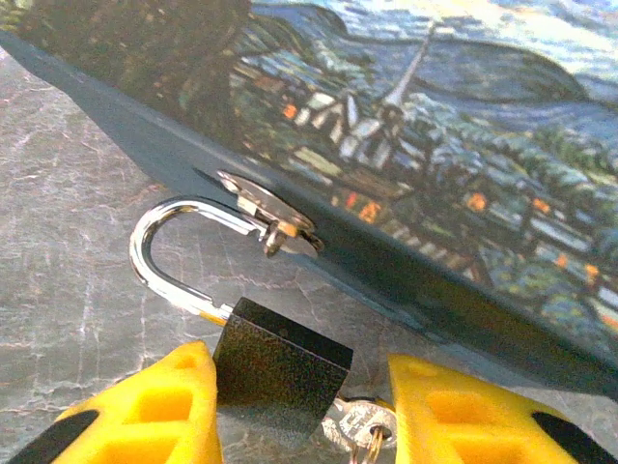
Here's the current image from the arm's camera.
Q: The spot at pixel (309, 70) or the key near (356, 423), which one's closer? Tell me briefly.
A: the spot at pixel (309, 70)
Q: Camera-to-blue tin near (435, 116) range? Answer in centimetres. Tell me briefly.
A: 7.0 cm.
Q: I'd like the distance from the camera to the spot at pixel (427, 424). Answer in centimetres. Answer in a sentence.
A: The spot at pixel (427, 424) sits about 6.0 cm away.
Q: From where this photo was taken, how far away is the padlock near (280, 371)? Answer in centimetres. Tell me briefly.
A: About 8.3 cm from the camera.
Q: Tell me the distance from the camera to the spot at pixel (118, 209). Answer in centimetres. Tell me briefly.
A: Maybe 14.7 cm.
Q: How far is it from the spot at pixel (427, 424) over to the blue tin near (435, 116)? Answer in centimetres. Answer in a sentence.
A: It's about 5.4 cm.
